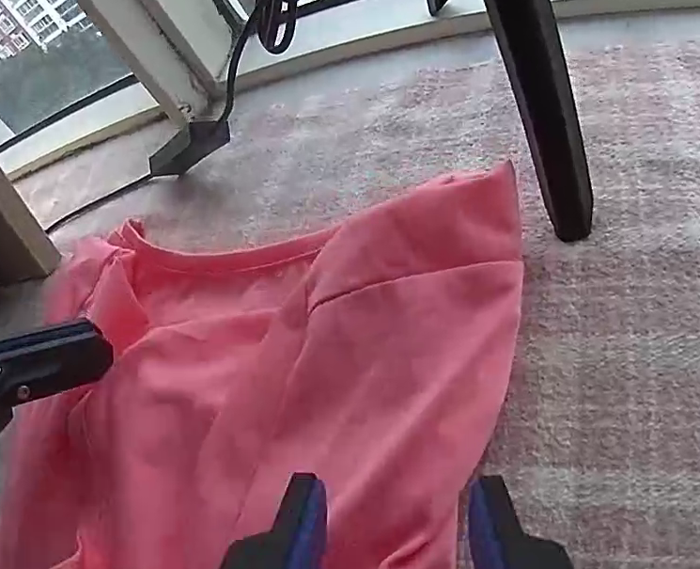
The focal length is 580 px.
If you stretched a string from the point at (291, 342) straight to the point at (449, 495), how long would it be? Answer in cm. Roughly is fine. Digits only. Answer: 8
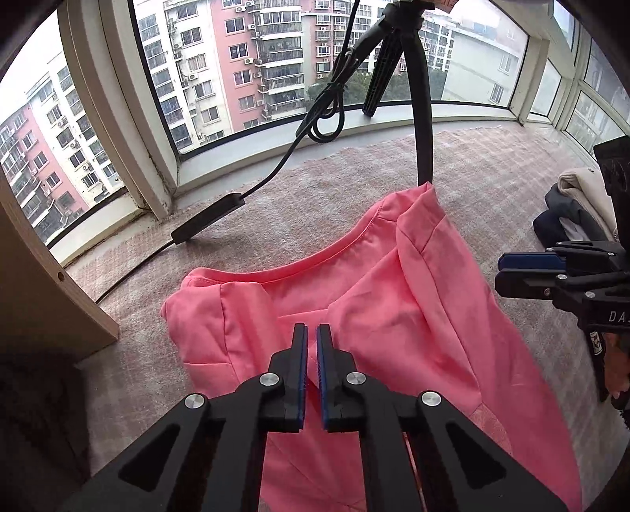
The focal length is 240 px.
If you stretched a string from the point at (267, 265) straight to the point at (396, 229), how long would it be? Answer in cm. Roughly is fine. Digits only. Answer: 10
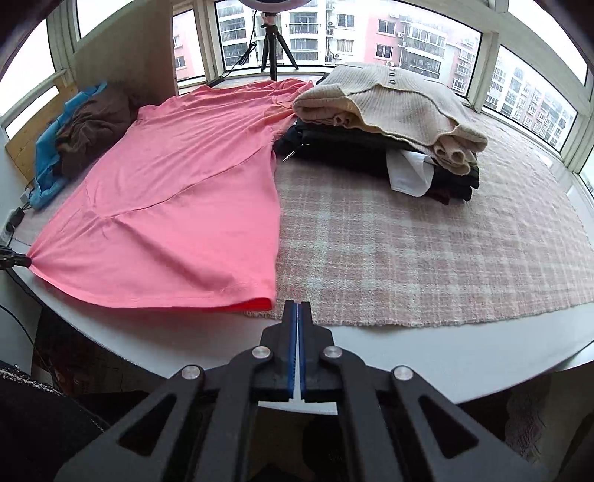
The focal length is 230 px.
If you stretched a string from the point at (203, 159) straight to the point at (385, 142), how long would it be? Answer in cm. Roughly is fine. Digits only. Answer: 25
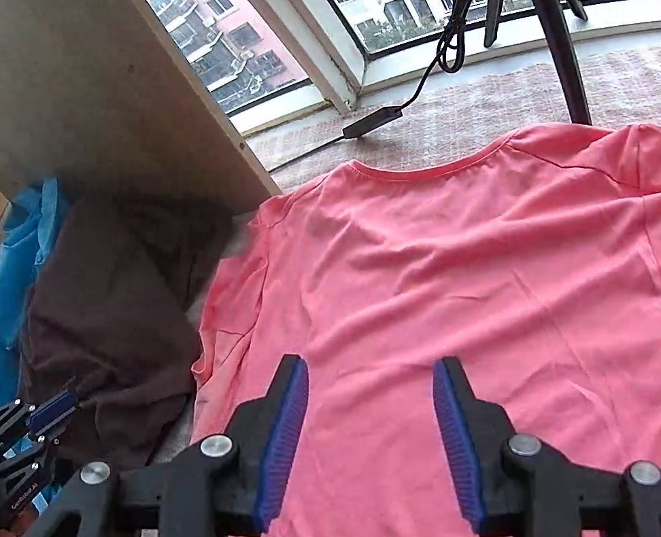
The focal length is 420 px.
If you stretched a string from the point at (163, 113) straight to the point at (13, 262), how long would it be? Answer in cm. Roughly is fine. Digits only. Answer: 31
